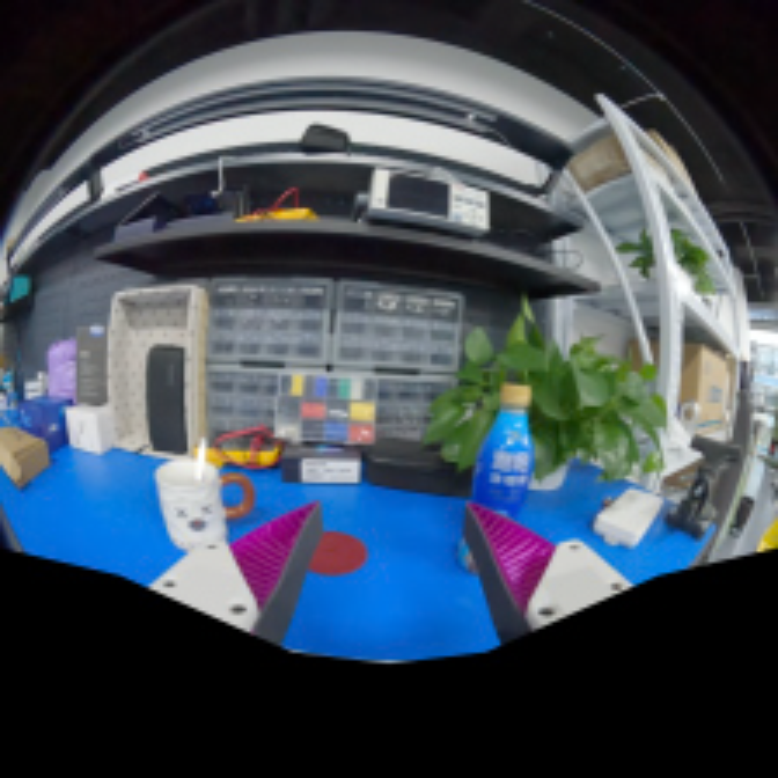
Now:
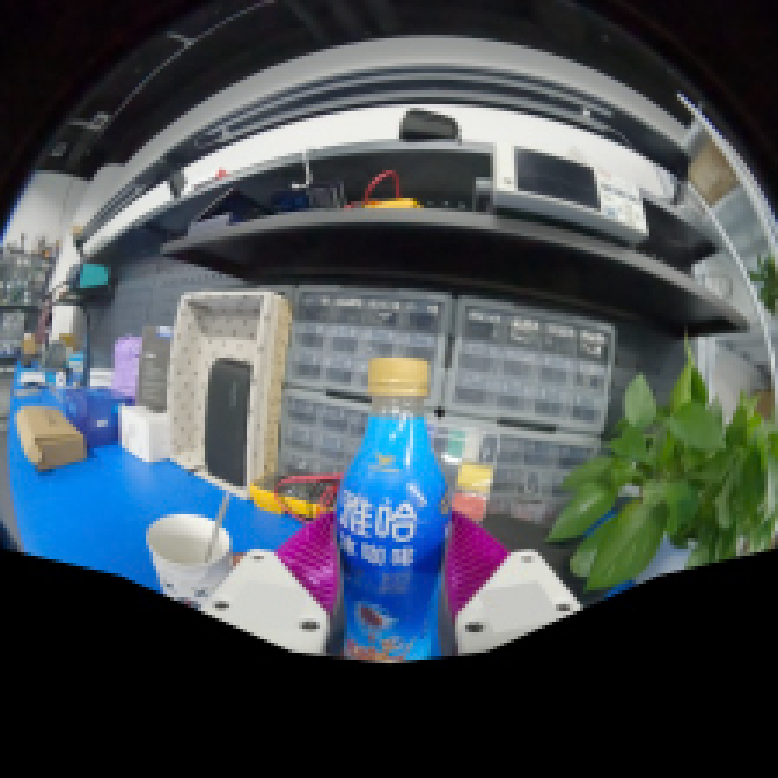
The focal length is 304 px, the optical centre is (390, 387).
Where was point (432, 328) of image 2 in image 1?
[319, 305]
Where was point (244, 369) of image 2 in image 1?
[178, 352]
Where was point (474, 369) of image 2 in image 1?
[352, 333]
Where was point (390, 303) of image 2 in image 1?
[286, 289]
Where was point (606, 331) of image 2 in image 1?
[454, 298]
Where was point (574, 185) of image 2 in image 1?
[431, 199]
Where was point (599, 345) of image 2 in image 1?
[448, 309]
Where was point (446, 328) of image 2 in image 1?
[329, 304]
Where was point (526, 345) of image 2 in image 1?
[390, 312]
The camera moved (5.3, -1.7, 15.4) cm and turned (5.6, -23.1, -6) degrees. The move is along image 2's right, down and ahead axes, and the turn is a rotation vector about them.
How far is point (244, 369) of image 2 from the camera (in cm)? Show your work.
Match in image 1: (178, 352)
Lens distortion: too large to triangulate
Estimated depth ≈ 44.9 cm
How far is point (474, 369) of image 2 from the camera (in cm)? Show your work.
Match in image 1: (352, 333)
Lens distortion: small
Without the rotation = (352, 333) rotated by (-5.6, 23.1, 6) degrees = (481, 365)
Parallax in x = 481 − 474 = 7 px, too small to triangulate
Estimated depth ≈ 45.6 cm
